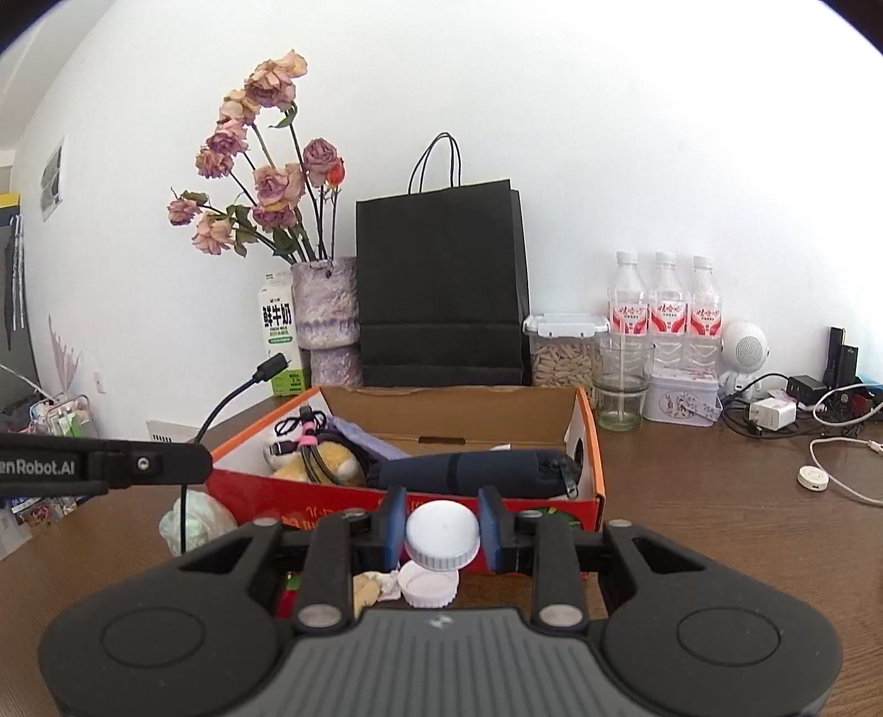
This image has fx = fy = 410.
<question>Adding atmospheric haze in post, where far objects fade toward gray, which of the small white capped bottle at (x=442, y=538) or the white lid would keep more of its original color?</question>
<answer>the small white capped bottle</answer>
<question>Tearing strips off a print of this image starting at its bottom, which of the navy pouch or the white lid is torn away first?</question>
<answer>the white lid</answer>
